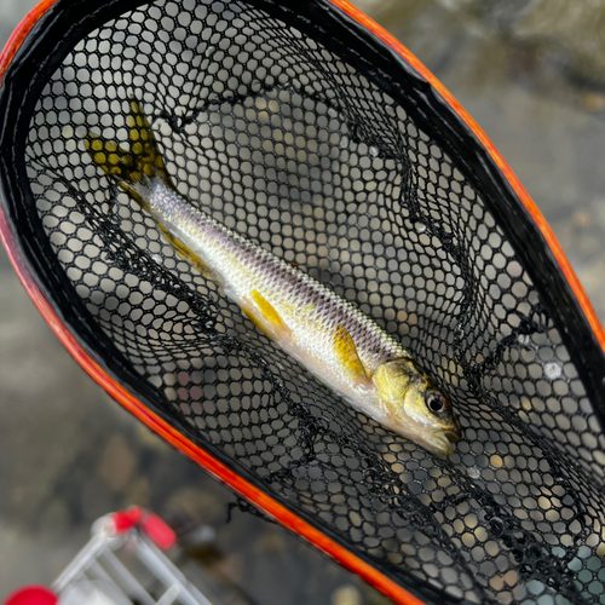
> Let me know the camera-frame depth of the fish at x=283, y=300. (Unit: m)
0.286
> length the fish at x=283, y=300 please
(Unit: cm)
18.0
